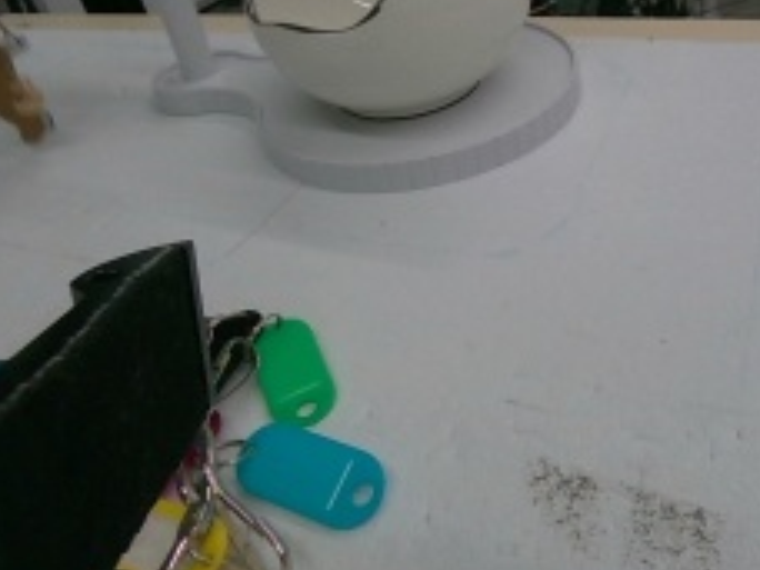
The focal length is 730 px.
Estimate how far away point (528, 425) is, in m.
0.211
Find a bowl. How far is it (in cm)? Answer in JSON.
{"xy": [408, 31], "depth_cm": 29.3}
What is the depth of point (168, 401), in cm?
8.1
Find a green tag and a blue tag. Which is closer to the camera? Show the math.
Green tag: pixel (295, 375), depth ≈ 23.1 cm
Blue tag: pixel (305, 471), depth ≈ 20.0 cm
Compare the depths: 20.0 < 23.1
Closer to the camera: blue tag
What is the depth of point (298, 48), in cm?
30.4
